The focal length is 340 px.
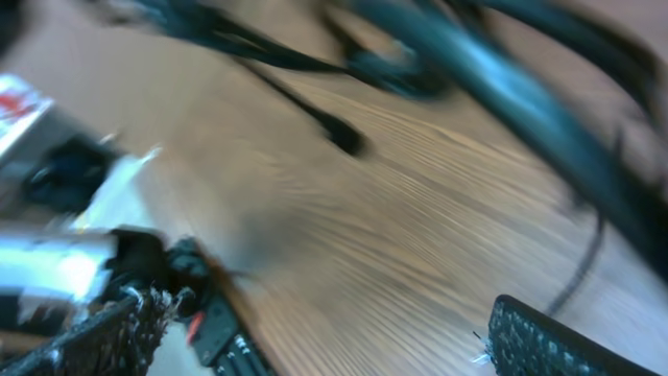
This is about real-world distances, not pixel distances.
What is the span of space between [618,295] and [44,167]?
3.44 metres

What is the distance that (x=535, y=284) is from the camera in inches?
12.04

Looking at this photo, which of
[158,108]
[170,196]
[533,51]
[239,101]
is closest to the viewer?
[533,51]

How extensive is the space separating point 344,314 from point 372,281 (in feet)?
0.16

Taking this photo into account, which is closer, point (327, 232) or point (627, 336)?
point (627, 336)

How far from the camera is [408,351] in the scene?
0.33 m

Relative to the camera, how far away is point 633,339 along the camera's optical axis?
256 mm

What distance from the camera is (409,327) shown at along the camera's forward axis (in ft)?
1.13

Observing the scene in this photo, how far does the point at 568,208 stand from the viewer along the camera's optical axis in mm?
324

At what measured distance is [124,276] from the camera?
0.36 m

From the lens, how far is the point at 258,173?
2.006 feet

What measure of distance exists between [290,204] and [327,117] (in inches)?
6.72

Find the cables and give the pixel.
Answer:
[438,47]

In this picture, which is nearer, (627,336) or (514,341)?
(514,341)

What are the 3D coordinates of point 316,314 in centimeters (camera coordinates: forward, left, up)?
(40.5, 1.7, -15.4)

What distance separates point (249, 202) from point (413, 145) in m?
0.29

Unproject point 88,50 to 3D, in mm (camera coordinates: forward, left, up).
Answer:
(744, 539, 300)

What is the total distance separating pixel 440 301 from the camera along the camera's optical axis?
0.34m
